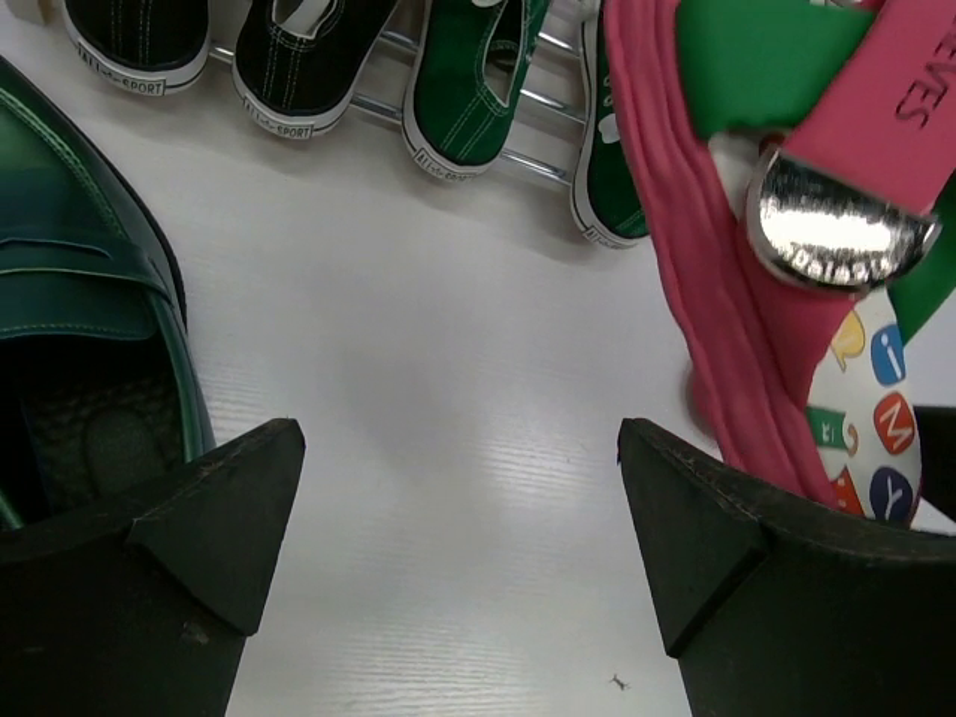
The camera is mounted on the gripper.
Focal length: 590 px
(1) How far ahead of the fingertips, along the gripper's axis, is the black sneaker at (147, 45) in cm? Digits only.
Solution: 21.2
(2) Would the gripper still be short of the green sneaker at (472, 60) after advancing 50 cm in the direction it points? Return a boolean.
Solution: False
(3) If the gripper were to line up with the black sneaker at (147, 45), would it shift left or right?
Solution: left
